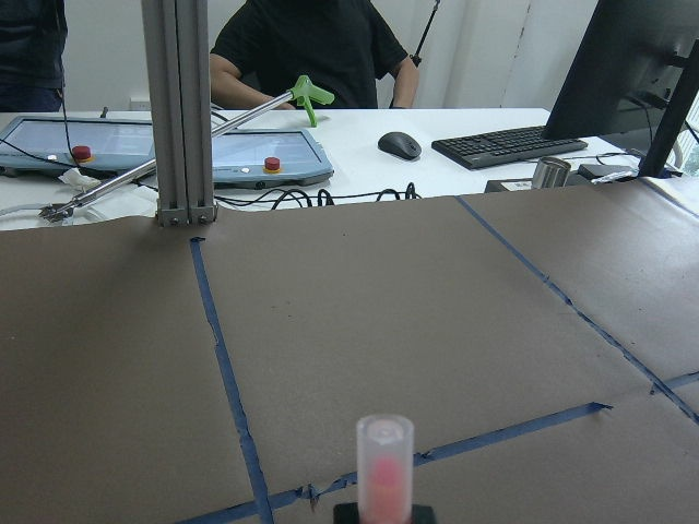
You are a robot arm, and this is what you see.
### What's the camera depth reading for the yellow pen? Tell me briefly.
There isn't a yellow pen in this view.

### how far is the spot at pixel (188, 97) from the spot at pixel (392, 489) in real life
Tell me briefly.
approx 49.3 cm

### Determine whether the spot at pixel (51, 489) or the aluminium post is closer to the camera. Tell me briefly.
Pretty sure it's the spot at pixel (51, 489).

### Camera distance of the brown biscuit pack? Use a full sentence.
This image doesn't seem to have a brown biscuit pack in it.

### Are the camera and the spot at pixel (218, 336) more than 35 cm apart?
yes

